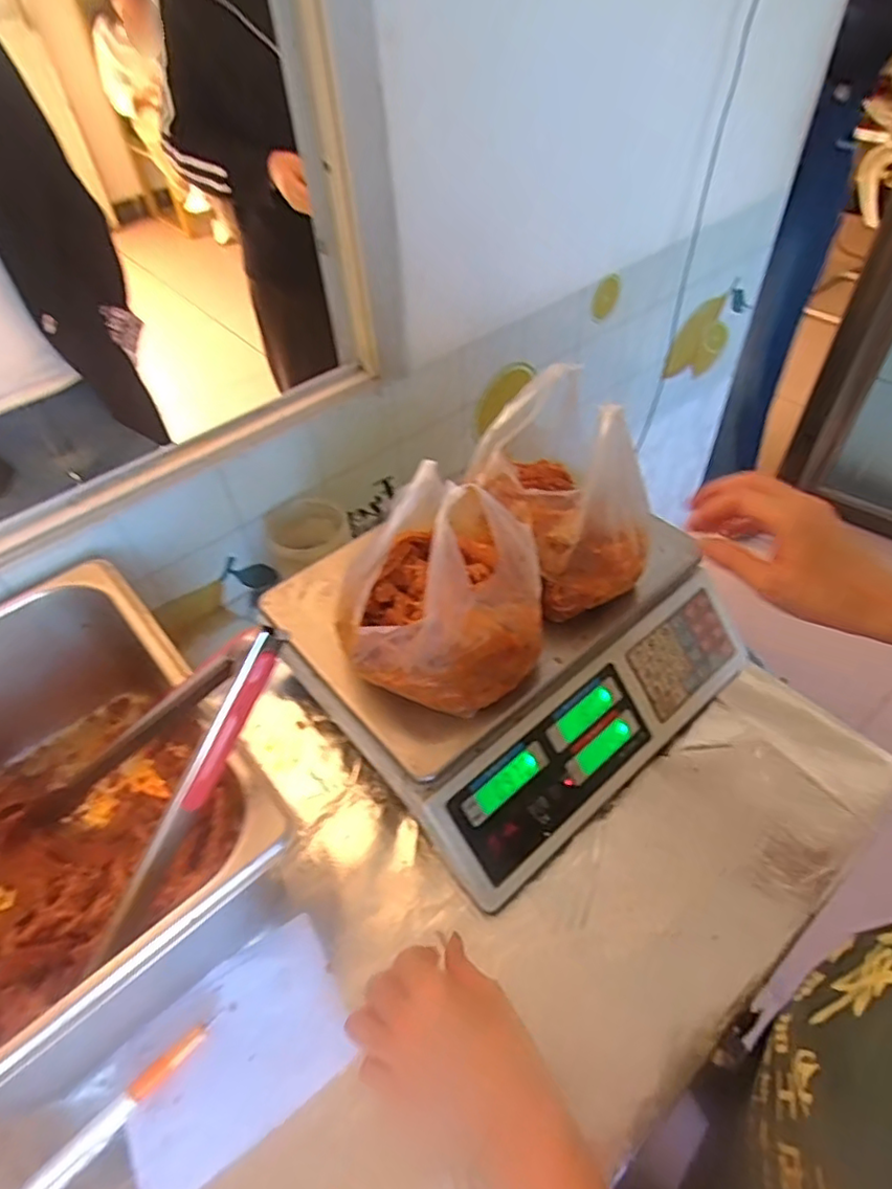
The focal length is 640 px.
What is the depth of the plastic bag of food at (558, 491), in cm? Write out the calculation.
Endpoints: (517, 395), (630, 591)
True size ~ 17.5 cm
Size in pixels = sqrt((630 - 517)**2 + (591 - 395)**2) = 226 px
Depth = focal length * true size / size in pixels = 640 * 17.5 / 226 = 49.6 cm
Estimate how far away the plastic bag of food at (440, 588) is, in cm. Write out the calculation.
Endpoints: (498, 502), (370, 684)
True size ~ 15.7 cm
Size in pixels = sqrt((498 - 370)**2 + (684 - 502)**2) = 223 px
Depth = focal length * true size / size in pixels = 640 * 15.7 / 223 = 45.1 cm
